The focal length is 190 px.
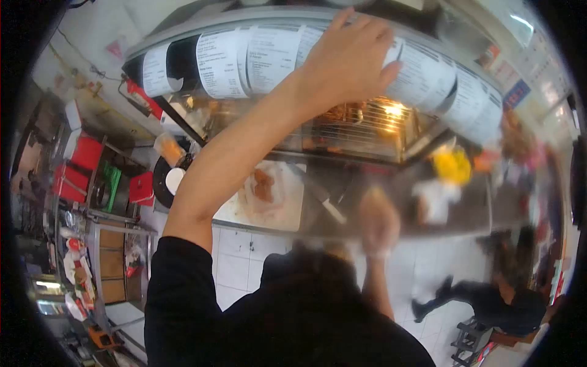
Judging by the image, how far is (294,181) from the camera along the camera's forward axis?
2.696ft

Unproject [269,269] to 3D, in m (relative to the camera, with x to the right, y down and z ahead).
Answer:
(-0.112, 0.327, 0.655)

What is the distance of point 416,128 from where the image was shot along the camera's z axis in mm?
586

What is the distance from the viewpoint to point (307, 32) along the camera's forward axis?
0.211 meters

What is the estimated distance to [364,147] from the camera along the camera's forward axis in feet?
2.310

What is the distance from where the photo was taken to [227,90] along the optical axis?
28.9cm

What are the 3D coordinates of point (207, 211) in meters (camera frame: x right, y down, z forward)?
(-0.118, 0.037, 0.224)

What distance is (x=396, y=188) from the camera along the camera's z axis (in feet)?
2.429

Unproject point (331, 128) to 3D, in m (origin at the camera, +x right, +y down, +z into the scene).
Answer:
(0.127, -0.209, 0.707)

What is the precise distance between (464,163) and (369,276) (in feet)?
2.907

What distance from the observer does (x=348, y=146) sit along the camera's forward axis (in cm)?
71.5

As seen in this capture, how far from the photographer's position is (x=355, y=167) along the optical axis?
73.9cm

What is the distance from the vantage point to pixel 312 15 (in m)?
0.201
